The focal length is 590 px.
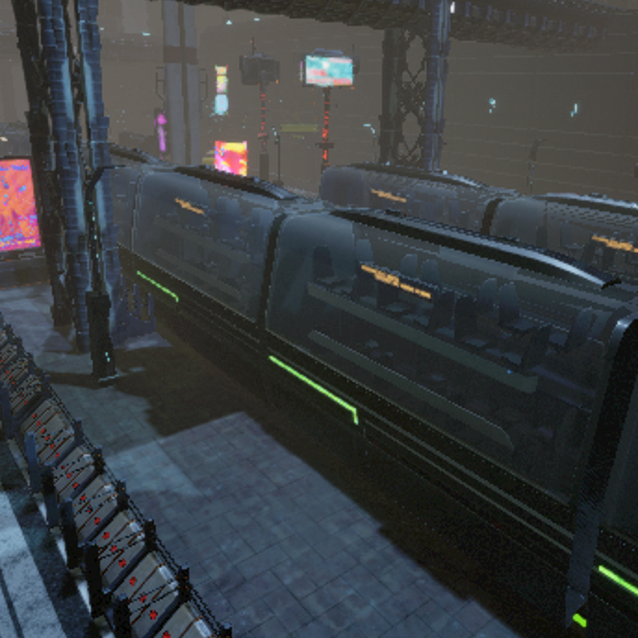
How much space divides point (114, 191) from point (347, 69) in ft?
45.1

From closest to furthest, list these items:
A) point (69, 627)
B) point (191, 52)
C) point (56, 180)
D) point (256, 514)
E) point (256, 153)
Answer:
point (69, 627), point (256, 514), point (56, 180), point (191, 52), point (256, 153)

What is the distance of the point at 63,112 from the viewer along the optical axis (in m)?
15.6

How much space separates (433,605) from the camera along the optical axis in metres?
9.40

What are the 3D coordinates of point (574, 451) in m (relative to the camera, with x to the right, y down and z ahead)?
(4.65, 2.37, 10.63)

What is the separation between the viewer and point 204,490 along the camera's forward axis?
12.1 metres

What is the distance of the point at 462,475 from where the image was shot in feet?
32.0

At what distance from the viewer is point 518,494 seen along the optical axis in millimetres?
8876

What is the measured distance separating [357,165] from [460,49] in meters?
20.1

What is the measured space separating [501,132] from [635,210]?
926 inches

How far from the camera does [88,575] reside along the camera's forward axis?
29.5ft

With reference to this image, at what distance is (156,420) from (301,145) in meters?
42.2

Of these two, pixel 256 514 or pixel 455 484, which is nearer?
pixel 455 484

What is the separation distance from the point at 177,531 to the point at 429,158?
1793 centimetres

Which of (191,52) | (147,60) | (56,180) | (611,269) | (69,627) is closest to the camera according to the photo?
(69,627)

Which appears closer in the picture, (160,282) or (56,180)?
(56,180)

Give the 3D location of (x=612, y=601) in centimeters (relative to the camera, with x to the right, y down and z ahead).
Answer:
(394, 375, 793)

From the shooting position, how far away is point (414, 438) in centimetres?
1052

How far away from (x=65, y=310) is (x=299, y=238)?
997cm

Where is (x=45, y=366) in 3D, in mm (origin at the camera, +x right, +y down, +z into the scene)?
(-7529, 1239, 17243)

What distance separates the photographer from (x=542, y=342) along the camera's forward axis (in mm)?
8840

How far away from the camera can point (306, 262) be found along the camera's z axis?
45.8 feet

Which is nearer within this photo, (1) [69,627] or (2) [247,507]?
(1) [69,627]
